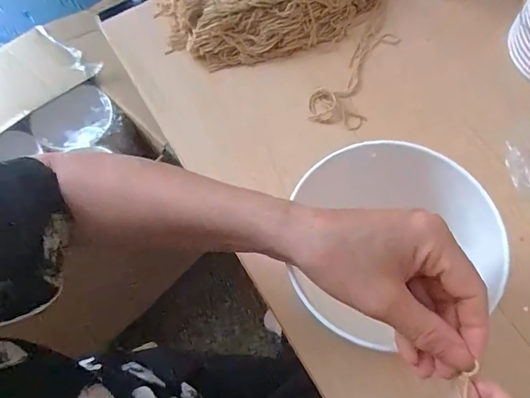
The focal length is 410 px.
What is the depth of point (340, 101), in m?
0.524
